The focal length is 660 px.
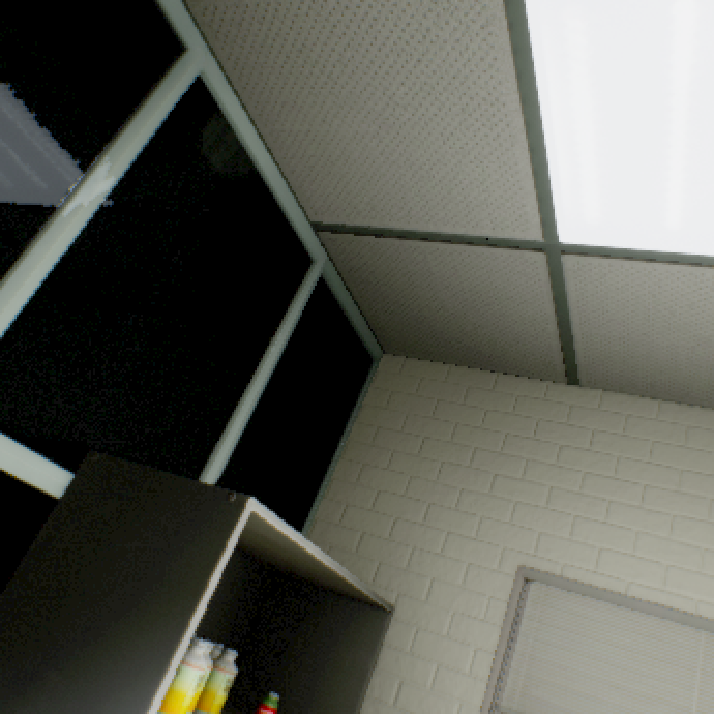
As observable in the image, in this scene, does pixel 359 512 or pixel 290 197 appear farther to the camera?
pixel 359 512

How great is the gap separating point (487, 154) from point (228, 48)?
2.78 ft

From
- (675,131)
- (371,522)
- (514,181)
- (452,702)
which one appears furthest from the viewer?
(371,522)

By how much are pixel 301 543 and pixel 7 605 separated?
0.72 meters

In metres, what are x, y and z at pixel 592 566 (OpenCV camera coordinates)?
(0.95, 0.83, 2.58)

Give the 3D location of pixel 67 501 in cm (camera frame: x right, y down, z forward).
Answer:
(-75, 38, 184)

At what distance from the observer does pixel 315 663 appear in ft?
8.45

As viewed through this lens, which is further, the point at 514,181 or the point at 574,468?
the point at 574,468

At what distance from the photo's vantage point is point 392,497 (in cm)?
304

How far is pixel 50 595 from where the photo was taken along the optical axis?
1.71 m

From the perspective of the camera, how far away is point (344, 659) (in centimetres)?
255

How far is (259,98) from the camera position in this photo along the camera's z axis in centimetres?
215

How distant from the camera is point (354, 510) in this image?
307 centimetres

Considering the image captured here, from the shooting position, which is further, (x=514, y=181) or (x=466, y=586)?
(x=466, y=586)

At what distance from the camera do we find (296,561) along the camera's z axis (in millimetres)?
2254

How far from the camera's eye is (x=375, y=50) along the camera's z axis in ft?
5.91

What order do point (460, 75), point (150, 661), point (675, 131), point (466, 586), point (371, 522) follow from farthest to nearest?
point (371, 522)
point (466, 586)
point (460, 75)
point (675, 131)
point (150, 661)

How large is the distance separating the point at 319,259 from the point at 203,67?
939mm

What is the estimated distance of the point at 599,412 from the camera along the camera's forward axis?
2.89 m

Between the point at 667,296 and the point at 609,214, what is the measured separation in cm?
44

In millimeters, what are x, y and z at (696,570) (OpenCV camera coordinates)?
(1299, 809, 2436)

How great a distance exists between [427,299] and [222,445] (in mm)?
1033

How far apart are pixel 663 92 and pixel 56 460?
1.85 m
